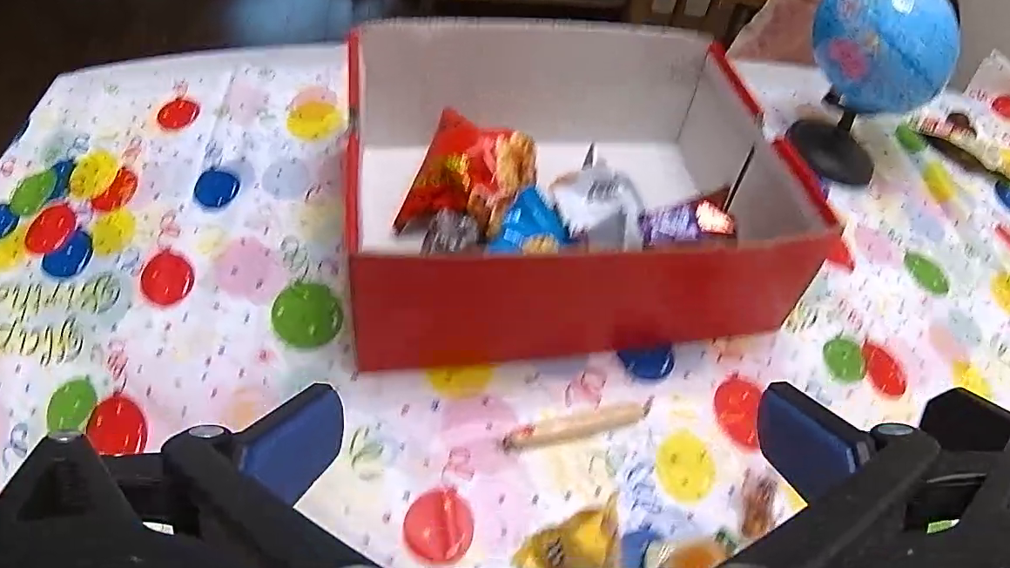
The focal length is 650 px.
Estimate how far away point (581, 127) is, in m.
0.527
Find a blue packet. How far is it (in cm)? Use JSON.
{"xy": [528, 220], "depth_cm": 39.6}
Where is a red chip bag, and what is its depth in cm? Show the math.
Location: (467, 177)
Edge pixels: (420, 165), (508, 205)
Apparent size = √((508 - 420)² + (205 - 165)²) = 97 px
Actual size ≈ 6.5 cm
Distance = focal length × actual size / apparent size = 650 × 6.5 / 97 = 43.6 cm
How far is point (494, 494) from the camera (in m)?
0.322
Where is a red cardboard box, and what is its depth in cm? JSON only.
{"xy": [585, 303], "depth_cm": 34.4}
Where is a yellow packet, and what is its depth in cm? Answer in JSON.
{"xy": [572, 538], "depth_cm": 27.6}
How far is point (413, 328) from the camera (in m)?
0.332
